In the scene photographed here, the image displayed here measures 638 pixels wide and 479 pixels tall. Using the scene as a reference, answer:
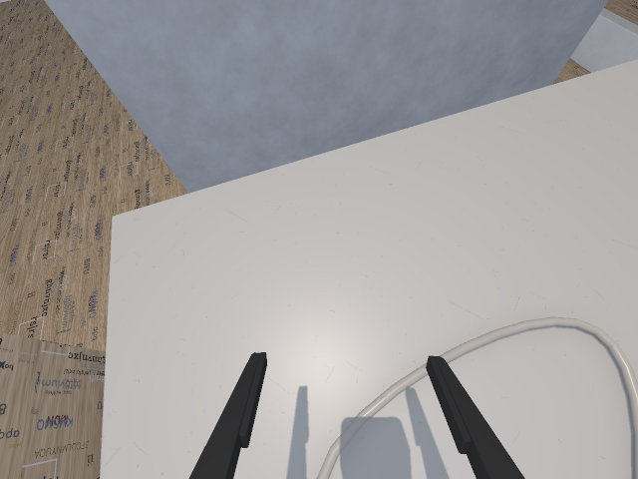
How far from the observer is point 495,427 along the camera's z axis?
0.576 feet

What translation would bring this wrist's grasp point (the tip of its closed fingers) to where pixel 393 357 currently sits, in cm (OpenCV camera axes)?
(4.2, 3.6, 8.7)

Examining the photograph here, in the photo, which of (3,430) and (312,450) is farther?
(3,430)

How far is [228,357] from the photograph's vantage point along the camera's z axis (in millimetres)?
207

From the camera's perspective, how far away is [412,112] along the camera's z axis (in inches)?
24.11

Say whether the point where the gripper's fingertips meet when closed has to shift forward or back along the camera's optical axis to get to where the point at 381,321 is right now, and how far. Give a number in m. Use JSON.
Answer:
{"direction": "forward", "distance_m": 0.099}

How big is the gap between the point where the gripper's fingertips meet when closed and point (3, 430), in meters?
0.54

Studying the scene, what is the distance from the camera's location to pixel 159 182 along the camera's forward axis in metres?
1.50

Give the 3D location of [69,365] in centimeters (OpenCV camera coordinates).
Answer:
(-44.0, 22.2, 49.3)

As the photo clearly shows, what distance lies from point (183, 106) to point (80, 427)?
56.6cm

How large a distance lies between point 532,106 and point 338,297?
31.2 cm

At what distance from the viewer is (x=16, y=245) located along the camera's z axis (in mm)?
1363

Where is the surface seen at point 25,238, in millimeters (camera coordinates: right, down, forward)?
(-1451, -7, 1383)

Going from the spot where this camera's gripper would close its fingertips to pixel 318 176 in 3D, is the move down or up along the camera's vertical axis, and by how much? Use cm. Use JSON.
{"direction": "up", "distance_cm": 11.3}

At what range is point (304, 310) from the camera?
8.67 inches

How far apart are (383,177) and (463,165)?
81 mm

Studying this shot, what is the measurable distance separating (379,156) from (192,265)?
0.696ft

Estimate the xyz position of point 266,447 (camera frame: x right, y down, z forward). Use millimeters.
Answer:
(-33, 133, 179)

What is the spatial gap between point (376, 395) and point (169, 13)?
1.557 ft

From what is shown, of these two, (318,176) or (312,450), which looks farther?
(318,176)

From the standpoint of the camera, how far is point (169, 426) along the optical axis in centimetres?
18.8

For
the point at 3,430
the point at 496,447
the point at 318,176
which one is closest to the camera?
the point at 496,447

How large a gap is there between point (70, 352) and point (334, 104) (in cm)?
66.4

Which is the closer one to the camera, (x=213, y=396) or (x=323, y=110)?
(x=213, y=396)

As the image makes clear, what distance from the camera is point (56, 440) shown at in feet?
1.42

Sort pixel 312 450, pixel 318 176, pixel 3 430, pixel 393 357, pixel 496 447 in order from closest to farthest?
pixel 496 447
pixel 312 450
pixel 393 357
pixel 318 176
pixel 3 430

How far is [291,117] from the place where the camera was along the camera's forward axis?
526 mm
